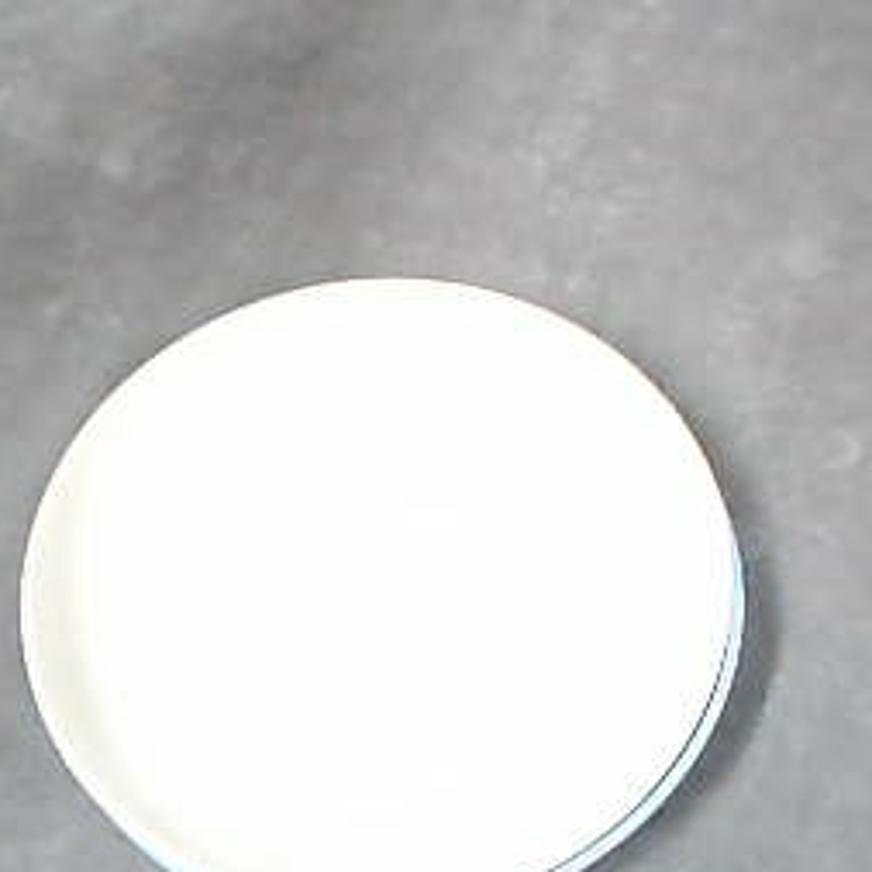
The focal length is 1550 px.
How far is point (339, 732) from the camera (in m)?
0.450
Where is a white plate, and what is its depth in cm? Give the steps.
Location: (384, 580)
Opposite edges: (22, 603), (739, 603)
Span in pixels = 739 - 22 = 717 px
True span ≈ 21.2 cm
Depth = focal length × true span / span in pixels = 1550 × 21.2 / 717 = 45.8 cm
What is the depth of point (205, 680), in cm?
46.0
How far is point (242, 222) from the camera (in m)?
0.566
